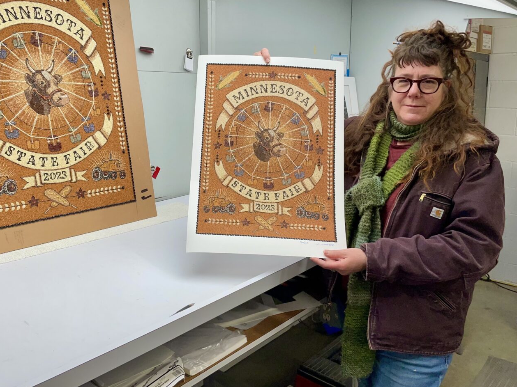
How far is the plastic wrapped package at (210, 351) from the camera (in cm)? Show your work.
Opposite edges: (183, 367), (244, 335)
Actual size ~ 17.9 cm
Size in pixels = sqrt((244 - 183)**2 + (367 - 335)**2) = 69 px
Focal length ~ 420 px
Depth = focal length * actual size / size in pixels = 420 * 17.9 / 69 = 109.0 cm
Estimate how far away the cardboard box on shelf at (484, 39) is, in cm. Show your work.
Opposite edges: (486, 25), (484, 53)
Actual size ~ 19.4 cm
Size in pixels = sqrt((486 - 484)**2 + (53 - 25)**2) = 28 px
Depth = focal length * actual size / size in pixels = 420 * 19.4 / 28 = 291.0 cm
